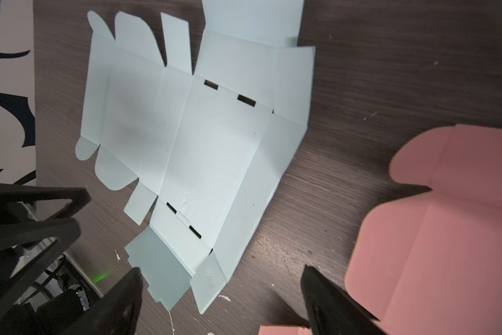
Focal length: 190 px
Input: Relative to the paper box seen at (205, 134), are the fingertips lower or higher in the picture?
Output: In the picture, the fingertips appear lower than the paper box seen at (205, 134).
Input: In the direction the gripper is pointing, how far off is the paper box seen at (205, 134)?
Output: About 14 centimetres.
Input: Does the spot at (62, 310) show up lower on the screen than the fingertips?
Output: Yes.
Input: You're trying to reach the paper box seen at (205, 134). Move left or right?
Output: I'm going with left.
